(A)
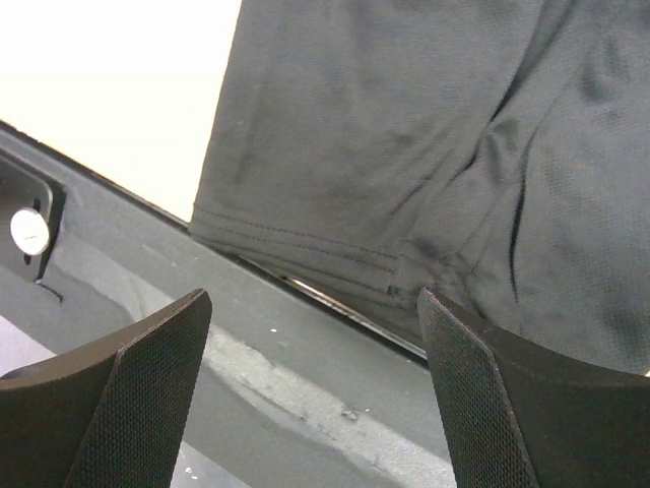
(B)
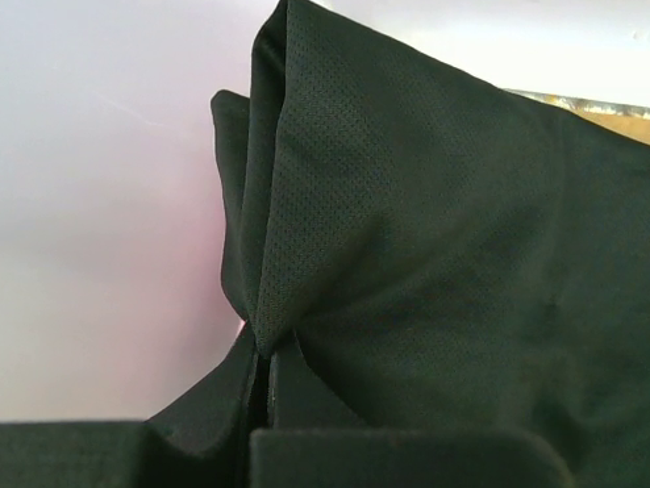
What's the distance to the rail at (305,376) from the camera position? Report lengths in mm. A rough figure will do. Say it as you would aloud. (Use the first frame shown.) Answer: two hundred twelve millimetres
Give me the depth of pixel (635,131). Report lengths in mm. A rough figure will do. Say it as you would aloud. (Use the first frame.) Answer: one hundred forty-five millimetres
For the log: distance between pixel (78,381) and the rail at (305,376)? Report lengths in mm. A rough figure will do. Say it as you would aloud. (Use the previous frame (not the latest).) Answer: one hundred forty-nine millimetres
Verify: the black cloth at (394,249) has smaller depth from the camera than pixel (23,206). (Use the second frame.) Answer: yes
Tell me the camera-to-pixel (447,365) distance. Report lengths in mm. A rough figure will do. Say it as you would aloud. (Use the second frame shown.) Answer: one hundred seventy-six millimetres
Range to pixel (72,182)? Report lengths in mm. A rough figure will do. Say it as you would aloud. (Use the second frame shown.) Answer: two hundred twenty-two millimetres
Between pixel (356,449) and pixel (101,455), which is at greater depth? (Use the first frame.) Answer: pixel (356,449)
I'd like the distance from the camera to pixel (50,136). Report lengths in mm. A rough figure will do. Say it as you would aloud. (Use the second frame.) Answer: two hundred seven millimetres
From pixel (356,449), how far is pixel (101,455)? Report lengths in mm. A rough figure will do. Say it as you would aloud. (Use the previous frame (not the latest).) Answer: one hundred fifty-seven millimetres
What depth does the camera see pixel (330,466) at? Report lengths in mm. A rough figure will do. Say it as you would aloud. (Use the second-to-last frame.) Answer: two hundred sixteen millimetres
